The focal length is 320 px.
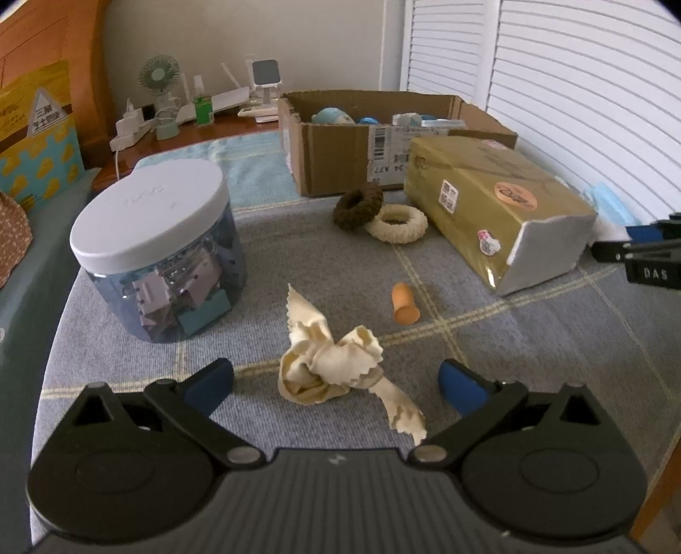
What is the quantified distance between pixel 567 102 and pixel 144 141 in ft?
2.807

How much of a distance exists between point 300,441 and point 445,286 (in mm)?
129

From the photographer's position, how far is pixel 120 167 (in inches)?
19.85

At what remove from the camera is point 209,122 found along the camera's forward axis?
642 mm

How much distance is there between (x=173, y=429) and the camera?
0.068m

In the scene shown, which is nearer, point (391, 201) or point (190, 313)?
point (190, 313)

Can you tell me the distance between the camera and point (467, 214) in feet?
0.627

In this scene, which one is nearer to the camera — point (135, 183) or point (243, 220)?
point (135, 183)

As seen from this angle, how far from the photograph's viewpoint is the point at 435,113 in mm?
354

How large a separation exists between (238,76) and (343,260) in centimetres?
83.5

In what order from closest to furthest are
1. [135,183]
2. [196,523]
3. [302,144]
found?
1. [196,523]
2. [135,183]
3. [302,144]

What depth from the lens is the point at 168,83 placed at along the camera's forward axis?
53.4 cm

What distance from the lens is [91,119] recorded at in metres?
0.511

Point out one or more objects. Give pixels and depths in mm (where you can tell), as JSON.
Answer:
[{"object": "tissue pack", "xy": [498, 213], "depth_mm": 163}, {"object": "box", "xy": [341, 149], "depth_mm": 238}, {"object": "white lid", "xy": [158, 247], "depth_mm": 124}, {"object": "cream scrunchie", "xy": [397, 224]}, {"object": "brown scrunchie", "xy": [358, 207], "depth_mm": 214}, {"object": "cream crumpled cloth", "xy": [332, 362], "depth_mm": 127}]

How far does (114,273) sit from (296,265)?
116mm

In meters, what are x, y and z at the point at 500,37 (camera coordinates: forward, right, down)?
(0.366, 0.286, -0.434)

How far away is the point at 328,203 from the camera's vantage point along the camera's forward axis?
0.867ft

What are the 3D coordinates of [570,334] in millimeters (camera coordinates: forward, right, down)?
(164, 153, 31)
